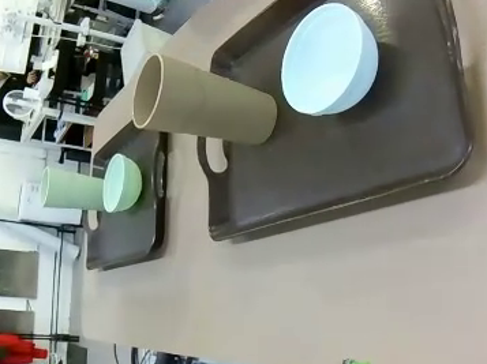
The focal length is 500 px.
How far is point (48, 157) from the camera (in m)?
4.394
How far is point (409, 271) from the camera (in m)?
0.406
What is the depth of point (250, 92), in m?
0.571
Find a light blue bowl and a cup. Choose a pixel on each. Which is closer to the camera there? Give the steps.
Light blue bowl: at (332, 53), depth ~ 43.8 cm
Cup: at (180, 97), depth ~ 51.7 cm
Compare the depths: 43.8 < 51.7
Answer: light blue bowl
